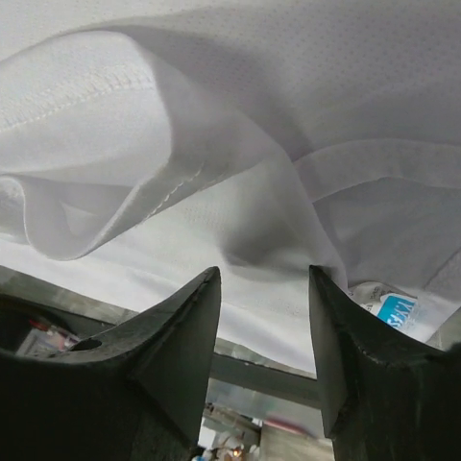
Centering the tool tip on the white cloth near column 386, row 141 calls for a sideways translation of 3.2 cm right.
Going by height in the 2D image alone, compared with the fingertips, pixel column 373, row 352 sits lower.
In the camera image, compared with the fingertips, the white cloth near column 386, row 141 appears higher.
